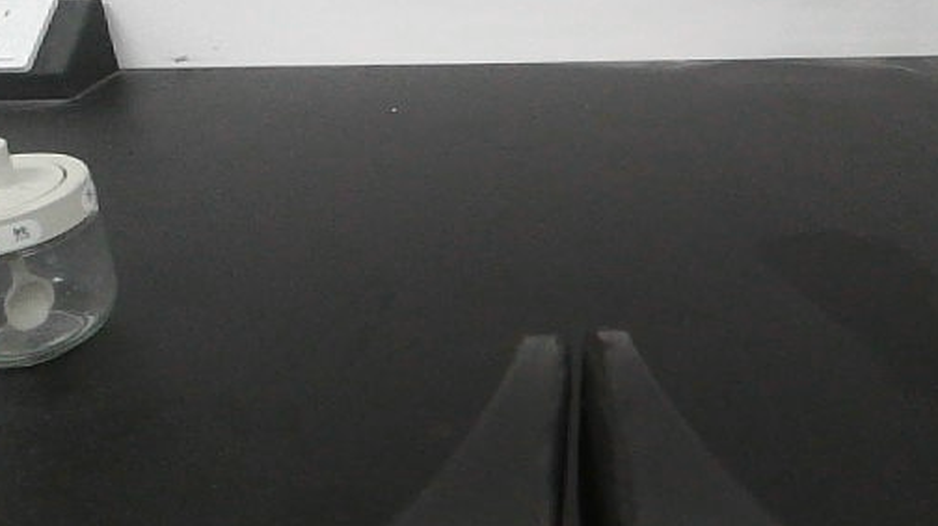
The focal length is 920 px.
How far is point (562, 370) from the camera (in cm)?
11.1
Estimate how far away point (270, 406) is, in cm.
39.8
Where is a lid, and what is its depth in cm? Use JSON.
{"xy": [34, 194], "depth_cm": 41.3}
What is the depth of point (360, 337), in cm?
44.4
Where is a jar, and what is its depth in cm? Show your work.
Position in the image: (45, 266)
Edge pixels: (47, 155), (47, 359)
Size in the image = 359 - 155 = 204 px
True size ≈ 9.6 cm
Distance from the camera = focal length × true size / size in the image = 920 × 9.6 / 204 = 43.3 cm
